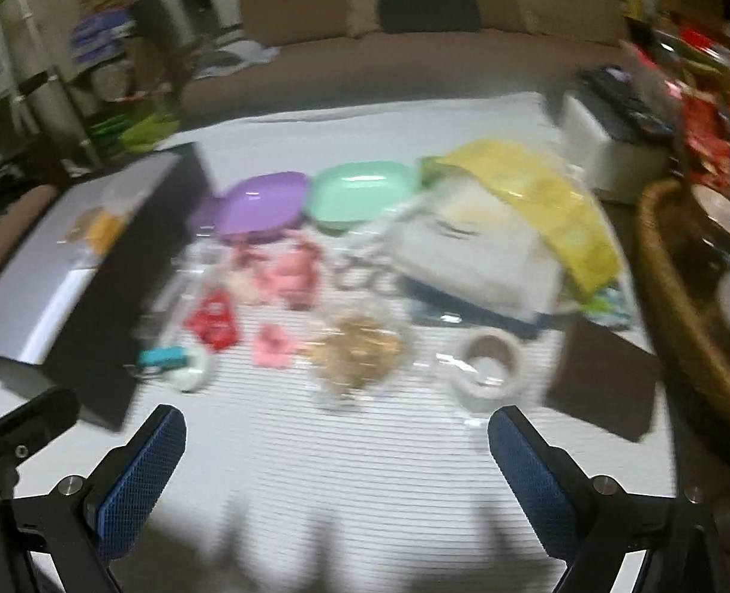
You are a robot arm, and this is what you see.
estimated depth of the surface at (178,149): 393mm.
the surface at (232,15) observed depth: 1386mm.
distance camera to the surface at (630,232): 351mm.
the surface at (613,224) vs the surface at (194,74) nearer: The surface at (613,224).
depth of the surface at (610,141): 323mm.
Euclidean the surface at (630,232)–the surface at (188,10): 2044mm.
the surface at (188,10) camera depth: 1290mm.
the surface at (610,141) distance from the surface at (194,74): 1382mm.
